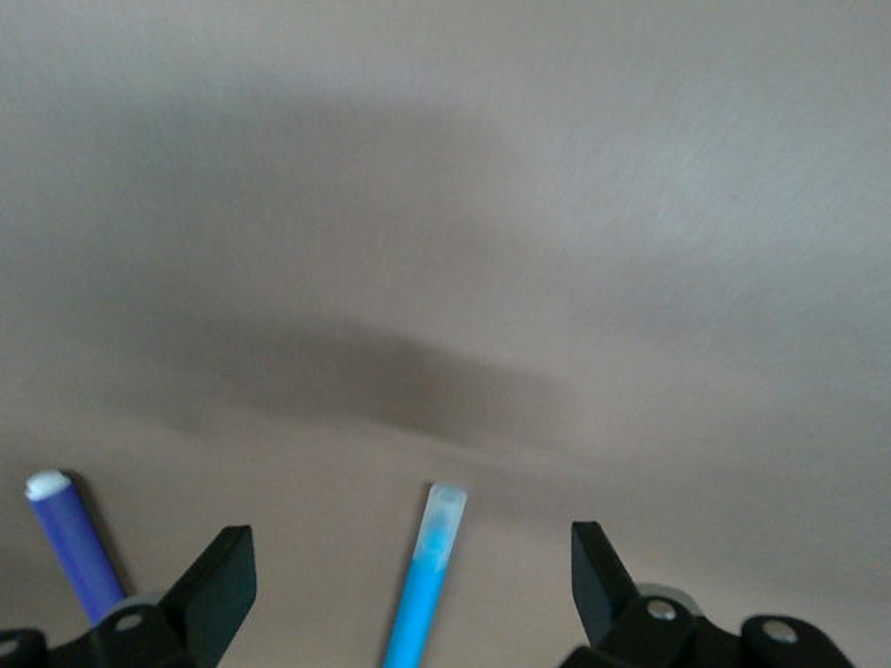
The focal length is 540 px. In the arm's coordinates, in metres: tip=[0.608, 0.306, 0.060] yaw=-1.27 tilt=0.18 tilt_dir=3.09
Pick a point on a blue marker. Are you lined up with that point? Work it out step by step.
Blue marker: at (447, 500)
Going straight down, the gripper lands at: (429, 441)
Error right in the image ~ 0.008 m
Error up in the image ~ -0.025 m
Image right, in the arm's axes = (cos(yaw), sin(yaw)) = (cos(-1.27), sin(-1.27)) = (0.296, -0.955)
Image up, in the arm's axes = (-sin(yaw), cos(yaw)) = (0.955, 0.296)
Move = error right * image right + error up * image up = 0.008 * (0.296, -0.955) + (-0.025) * (0.955, 0.296) = (-0.022, -0.015) m
New position = tip + move = (0.608, 0.306) + (-0.022, -0.015) = (0.586, 0.291) m
Distance to move = sqrt((-0.022)**2 + (-0.015)**2) = 0.027 m
Lined up (within 0.02 m)? 0.027 >= 0.02, so no
